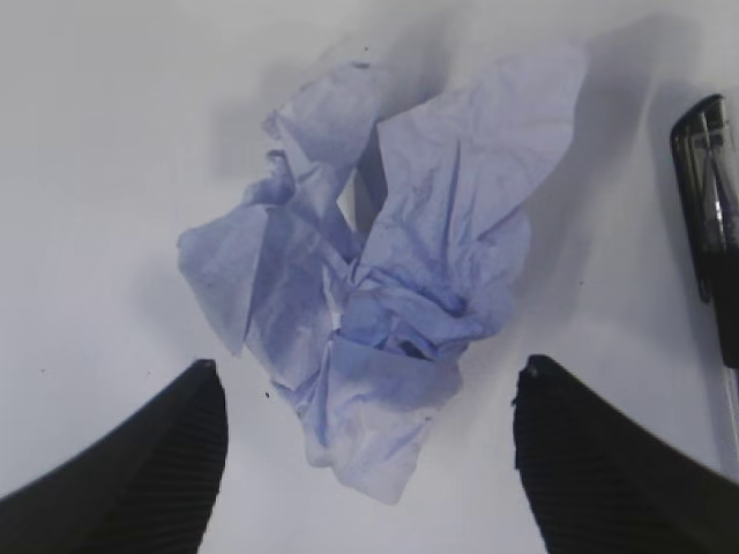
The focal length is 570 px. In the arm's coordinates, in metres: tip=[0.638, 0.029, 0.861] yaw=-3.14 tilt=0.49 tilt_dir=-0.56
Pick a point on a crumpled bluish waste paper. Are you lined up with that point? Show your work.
Crumpled bluish waste paper: pixel (382, 290)
Spot straight below the gripper: (388, 354)
Gap right in the image ≈ -0.003 m
Gap up in the image ≈ 0.014 m
Image right, in the arm's axes = (cos(yaw), sin(yaw)) = (cos(-3.14), sin(-3.14)) = (-1.000, -0.002)
Image up, in the arm's axes = (-sin(yaw), cos(yaw)) = (0.002, -1.000)
Move = gap right · image right + gap up · image up = -0.003 · (-1.000, -0.002) + 0.014 · (0.002, -1.000) = (0.003, -0.014) m
Goal = tip + move = (0.638, 0.029) + (0.003, -0.014) = (0.641, 0.015) m
Distance to move = √(0.003² + (-0.014)²) = 0.014 m
Lined up (within 0.02 m)? 0.014 < 0.02, so yes
